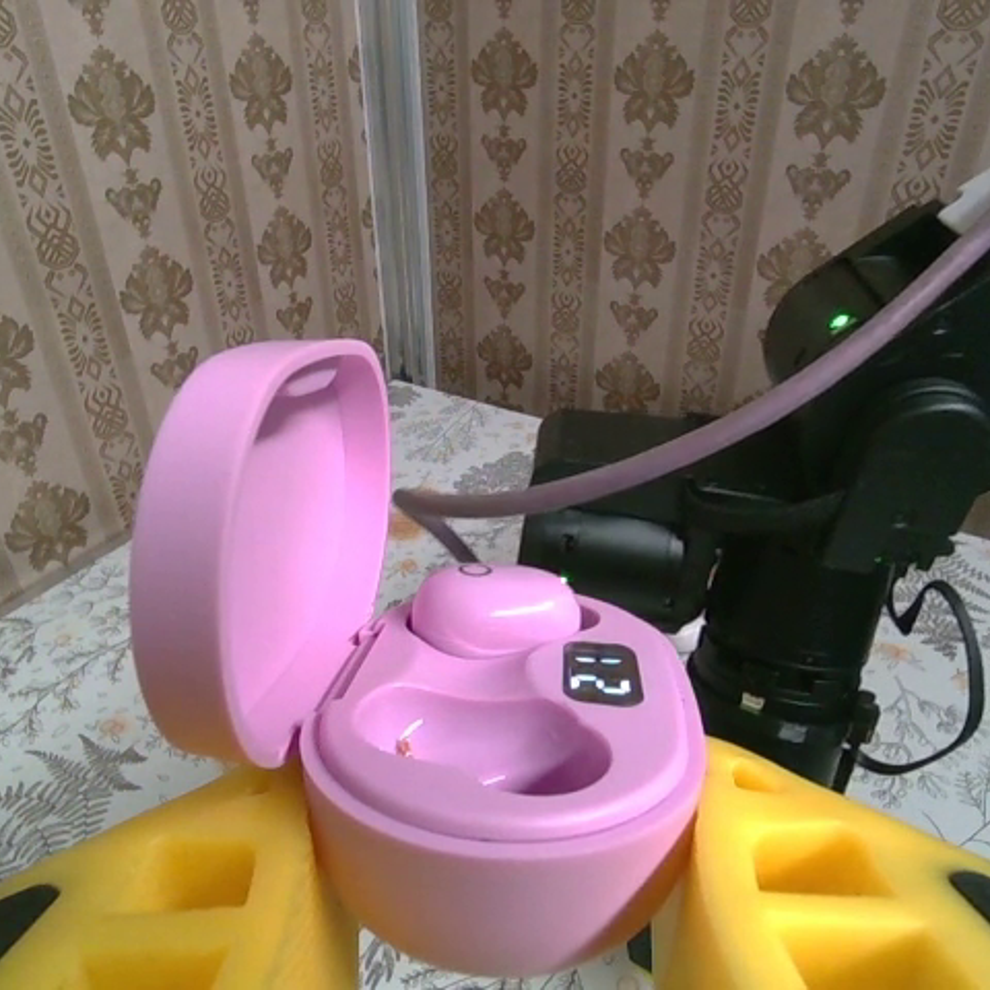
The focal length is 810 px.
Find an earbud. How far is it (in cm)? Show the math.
Location: (475, 609)
Edge pixels: (411, 610), (580, 610)
Size in the image = 580 − 411 = 169 px
Real size ≈ 2.1 cm
Distance = focal length × real size / size in the image = 810 × 2.1 / 169 = 10.1 cm
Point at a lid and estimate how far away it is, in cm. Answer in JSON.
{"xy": [265, 496], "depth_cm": 8.8}
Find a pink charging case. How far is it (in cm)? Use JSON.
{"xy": [500, 733], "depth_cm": 8.2}
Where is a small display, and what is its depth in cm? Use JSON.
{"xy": [599, 671], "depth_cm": 8.8}
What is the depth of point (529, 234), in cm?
77.1
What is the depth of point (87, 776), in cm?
43.7
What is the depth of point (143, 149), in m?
0.586
